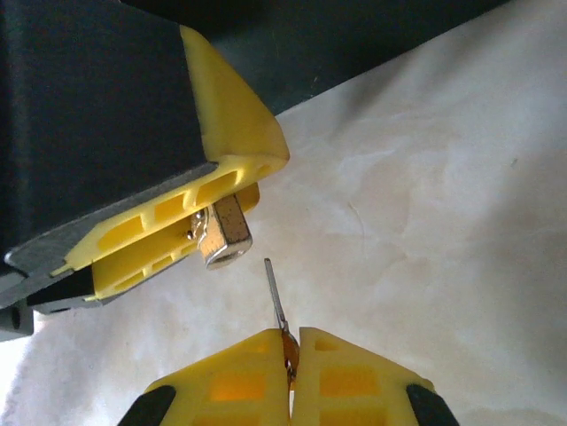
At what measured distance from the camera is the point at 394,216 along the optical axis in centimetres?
10.8

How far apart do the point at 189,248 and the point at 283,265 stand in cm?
3.7

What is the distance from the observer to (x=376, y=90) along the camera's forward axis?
0.408ft

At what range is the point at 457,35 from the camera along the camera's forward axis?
109 millimetres

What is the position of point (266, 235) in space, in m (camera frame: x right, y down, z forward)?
(-0.007, 0.008, 0.145)

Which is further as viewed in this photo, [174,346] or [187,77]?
[174,346]

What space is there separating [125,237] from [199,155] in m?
0.026

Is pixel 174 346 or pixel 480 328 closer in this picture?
pixel 480 328

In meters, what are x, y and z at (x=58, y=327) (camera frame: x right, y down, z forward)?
(-0.184, 0.091, 0.282)

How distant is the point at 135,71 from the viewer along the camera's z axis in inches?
2.70

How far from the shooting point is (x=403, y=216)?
4.17 inches

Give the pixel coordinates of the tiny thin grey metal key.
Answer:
[275, 291]

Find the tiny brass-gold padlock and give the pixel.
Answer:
(224, 232)

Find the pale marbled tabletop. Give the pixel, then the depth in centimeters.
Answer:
[426,204], 10.2 centimeters

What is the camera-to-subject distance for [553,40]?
90 millimetres

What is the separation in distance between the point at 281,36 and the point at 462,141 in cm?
6.8

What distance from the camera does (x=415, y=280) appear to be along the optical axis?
0.099 m

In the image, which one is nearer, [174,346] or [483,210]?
[483,210]

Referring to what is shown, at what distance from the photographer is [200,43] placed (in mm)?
79

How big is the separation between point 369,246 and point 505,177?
0.042 m
